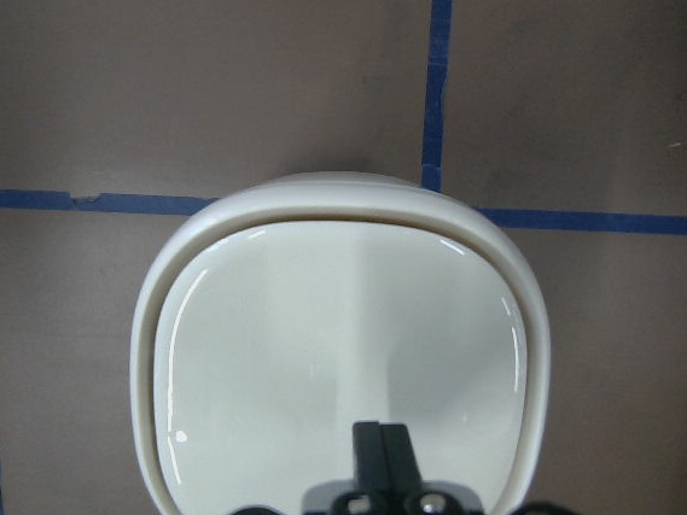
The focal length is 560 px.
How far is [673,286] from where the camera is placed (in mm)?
306

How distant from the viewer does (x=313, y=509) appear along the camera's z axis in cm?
18.1

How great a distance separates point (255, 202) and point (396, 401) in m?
0.074

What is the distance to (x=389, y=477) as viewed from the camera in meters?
0.127

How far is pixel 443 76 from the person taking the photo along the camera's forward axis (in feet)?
0.921

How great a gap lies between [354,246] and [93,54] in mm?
198

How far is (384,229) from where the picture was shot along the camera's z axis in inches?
6.33

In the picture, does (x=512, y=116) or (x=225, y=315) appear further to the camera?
(x=512, y=116)

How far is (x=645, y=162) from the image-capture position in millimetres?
291

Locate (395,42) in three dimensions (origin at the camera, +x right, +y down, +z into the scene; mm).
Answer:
(26, -107, 277)

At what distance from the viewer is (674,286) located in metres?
0.306

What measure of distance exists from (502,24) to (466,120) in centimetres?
4.9

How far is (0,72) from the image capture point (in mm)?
278

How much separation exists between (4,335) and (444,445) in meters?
0.258

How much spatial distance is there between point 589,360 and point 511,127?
13.9cm

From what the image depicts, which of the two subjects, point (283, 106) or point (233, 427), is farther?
point (283, 106)

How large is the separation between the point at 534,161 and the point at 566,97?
0.035 m

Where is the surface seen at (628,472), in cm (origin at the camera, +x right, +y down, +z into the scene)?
(16.9, 12.7, 33.1)

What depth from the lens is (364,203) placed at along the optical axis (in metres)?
0.161

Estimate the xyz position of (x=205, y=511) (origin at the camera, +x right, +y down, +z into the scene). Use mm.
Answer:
(-44, 82, 179)
